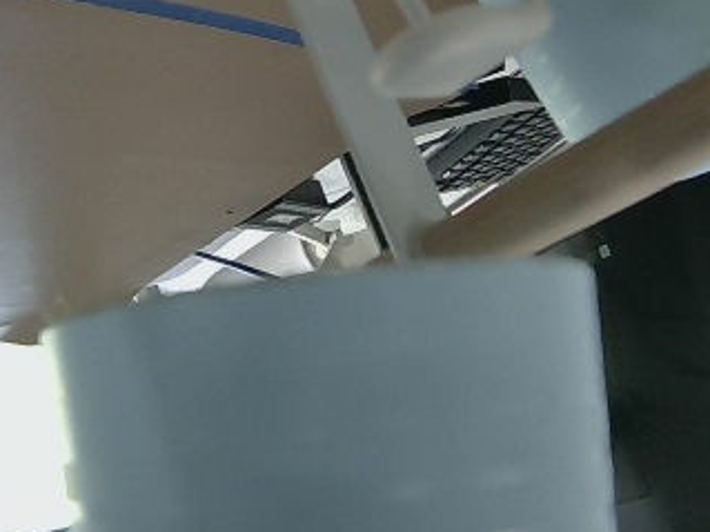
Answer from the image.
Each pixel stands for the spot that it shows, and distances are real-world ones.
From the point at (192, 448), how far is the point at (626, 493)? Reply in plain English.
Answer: Estimated: 62.7 centimetres.
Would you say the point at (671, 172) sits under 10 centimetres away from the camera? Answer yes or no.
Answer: No
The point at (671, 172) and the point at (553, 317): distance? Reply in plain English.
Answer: It comes to 6.9 centimetres.
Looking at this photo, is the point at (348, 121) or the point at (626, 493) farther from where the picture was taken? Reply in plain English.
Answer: I'd go with the point at (626, 493).
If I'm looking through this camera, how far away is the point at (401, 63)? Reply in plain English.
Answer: About 13.1 centimetres from the camera.
